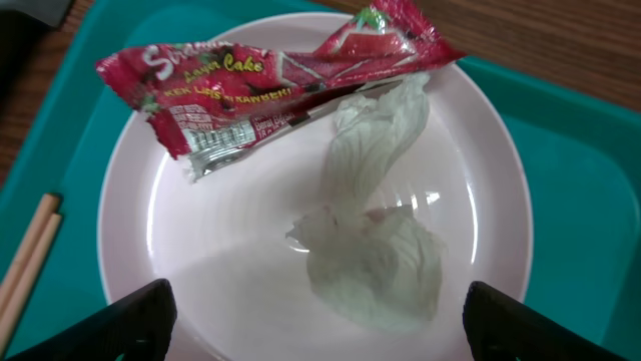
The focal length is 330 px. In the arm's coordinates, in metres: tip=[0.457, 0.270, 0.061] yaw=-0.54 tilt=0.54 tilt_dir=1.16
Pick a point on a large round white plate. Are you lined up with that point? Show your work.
Large round white plate: pixel (194, 235)
Spot straight below the gripper: (327, 267)
Error right in the image ~ -0.065 m
Error up in the image ~ 0.013 m
Image right, in the arm's axes = (cos(yaw), sin(yaw)) = (cos(-0.54), sin(-0.54)) = (0.858, -0.514)
Image up, in the arm's axes = (-sin(yaw), cos(yaw)) = (0.514, 0.858)
Move = error right * image right + error up * image up = -0.065 * (0.858, -0.514) + 0.013 * (0.514, 0.858) = (-0.049, 0.045) m
Target = tip + move = (0.457, 0.270) + (-0.049, 0.045) = (0.408, 0.315) m
Distance to move = sqrt((-0.049)**2 + 0.045**2) = 0.067 m
Lined up (within 0.02 m)? 0.067 >= 0.02, so no
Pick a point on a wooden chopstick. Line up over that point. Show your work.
Wooden chopstick: pixel (32, 252)
Spot straight below the gripper: (327, 267)
Error right in the image ~ -0.155 m
Error up in the image ~ 0.003 m
Image right, in the arm's axes = (cos(yaw), sin(yaw)) = (cos(-0.54), sin(-0.54)) = (0.858, -0.514)
Image up, in the arm's axes = (-sin(yaw), cos(yaw)) = (0.514, 0.858)
Move = error right * image right + error up * image up = -0.155 * (0.858, -0.514) + 0.003 * (0.514, 0.858) = (-0.131, 0.082) m
Target = tip + move = (0.457, 0.270) + (-0.131, 0.082) = (0.326, 0.352) m
Distance to move = sqrt((-0.131)**2 + 0.082**2) = 0.155 m
Lined up before the move (within 0.02 m)? 0.155 >= 0.02, so no
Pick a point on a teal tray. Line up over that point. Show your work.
Teal tray: pixel (575, 133)
Spot straight below the gripper: (327, 267)
Error right in the image ~ 0.114 m
Error up in the image ~ 0.061 m
Image right, in the arm's axes = (cos(yaw), sin(yaw)) = (cos(-0.54), sin(-0.54)) = (0.858, -0.514)
Image up, in the arm's axes = (-sin(yaw), cos(yaw)) = (0.514, 0.858)
Move = error right * image right + error up * image up = 0.114 * (0.858, -0.514) + 0.061 * (0.514, 0.858) = (0.129, -0.006) m
Target = tip + move = (0.457, 0.270) + (0.129, -0.006) = (0.586, 0.264) m
Distance to move = sqrt(0.129**2 + (-0.006)**2) = 0.129 m
Lined up before the move (within 0.02 m)? 0.129 >= 0.02, so no
